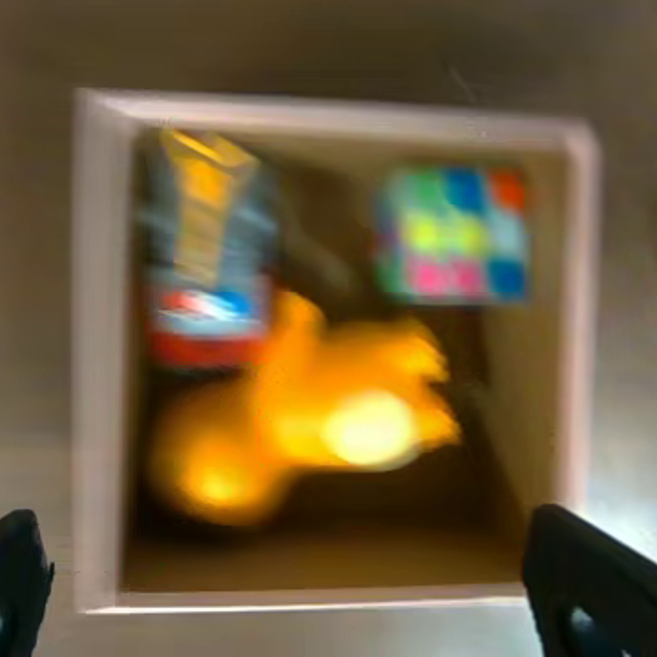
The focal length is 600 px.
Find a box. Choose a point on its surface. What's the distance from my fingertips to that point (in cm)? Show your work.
Where the fingertips would meet: at (287, 540), depth ≈ 9.5 cm
Box: at (385, 539), depth ≈ 28.3 cm
Ahead = object depth − fingertip depth = 28.3 − 9.5 = 18.8 cm
Right of the fingertips ≈ 4.5 cm
Down from the fingertips ≈ 6.6 cm
Straight-line distance = √(ahead² + right² + down²) = √(18.8² + 4.5² + 6.6²) = 20.4 cm
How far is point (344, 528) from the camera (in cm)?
29.5
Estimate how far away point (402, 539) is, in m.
0.28
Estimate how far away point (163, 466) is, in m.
0.27
